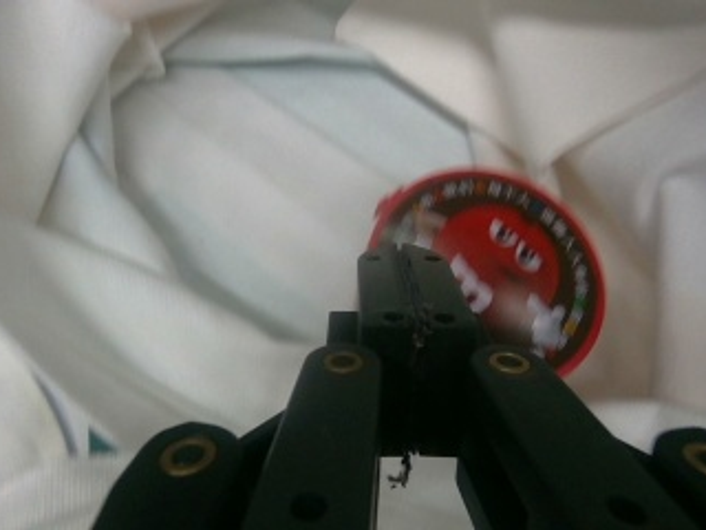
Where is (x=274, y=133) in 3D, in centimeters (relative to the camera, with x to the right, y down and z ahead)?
(-3.7, -6.3, 22.8)

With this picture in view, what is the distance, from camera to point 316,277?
0.676 feet

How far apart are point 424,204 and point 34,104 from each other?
14.5 centimetres

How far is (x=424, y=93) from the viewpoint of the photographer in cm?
23.1

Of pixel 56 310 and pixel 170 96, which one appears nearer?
pixel 56 310

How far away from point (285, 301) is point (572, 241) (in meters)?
0.113

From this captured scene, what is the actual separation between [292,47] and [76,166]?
11.6 cm

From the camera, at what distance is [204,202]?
213mm

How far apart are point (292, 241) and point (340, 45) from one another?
3.97 inches

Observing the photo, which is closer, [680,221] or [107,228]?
[680,221]

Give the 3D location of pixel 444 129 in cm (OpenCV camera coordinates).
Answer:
(4.4, -6.5, 23.2)

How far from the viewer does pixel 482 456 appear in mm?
73

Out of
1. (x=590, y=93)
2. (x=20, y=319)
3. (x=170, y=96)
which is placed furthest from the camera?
(x=170, y=96)

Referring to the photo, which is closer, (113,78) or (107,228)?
(107,228)

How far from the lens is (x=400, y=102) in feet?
0.774

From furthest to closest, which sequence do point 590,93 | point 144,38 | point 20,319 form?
point 144,38, point 590,93, point 20,319

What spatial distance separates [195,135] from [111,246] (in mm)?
79

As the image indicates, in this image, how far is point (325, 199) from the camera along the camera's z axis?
21.8 centimetres

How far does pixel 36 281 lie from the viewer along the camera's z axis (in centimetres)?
15.1

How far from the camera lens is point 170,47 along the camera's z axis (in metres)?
0.228

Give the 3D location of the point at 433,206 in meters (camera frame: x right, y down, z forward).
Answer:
(0.022, -0.016, 0.132)

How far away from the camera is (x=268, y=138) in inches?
8.94

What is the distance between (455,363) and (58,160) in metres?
0.165
